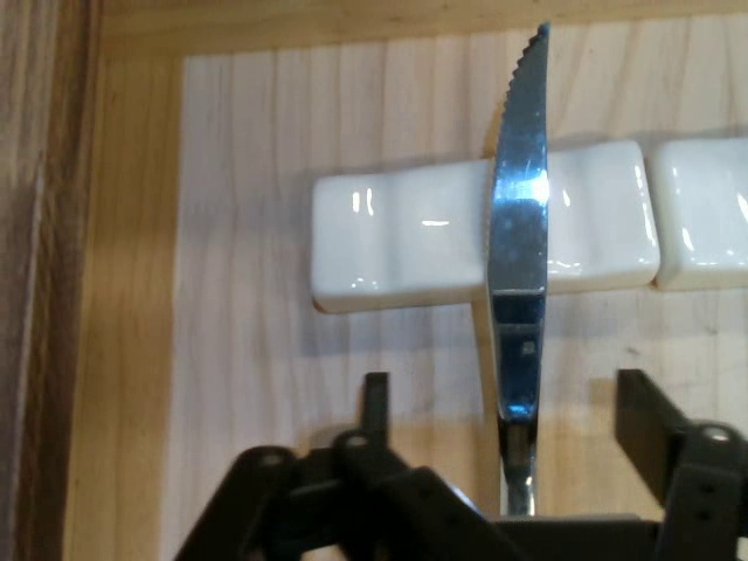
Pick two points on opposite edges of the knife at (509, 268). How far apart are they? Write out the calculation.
Physical size ≈ 1.8 cm
Opposite edges: (488, 268), (546, 269)
Size in pixels = √((546 − 488)² + (269 − 268)²) = 58 px
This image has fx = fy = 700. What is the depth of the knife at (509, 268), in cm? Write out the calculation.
Distance from the camera = focal length × physical size / size in pixels = 700 × 1.8 / 58 = 21.7 cm
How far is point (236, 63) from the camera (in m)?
0.281
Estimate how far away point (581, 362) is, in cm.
24.0
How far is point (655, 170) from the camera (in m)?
0.229
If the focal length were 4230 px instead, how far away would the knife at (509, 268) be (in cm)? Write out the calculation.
Distance from the camera = focal length × physical size / size in pixels = 4230 × 1.8 / 58 = 131.3 cm
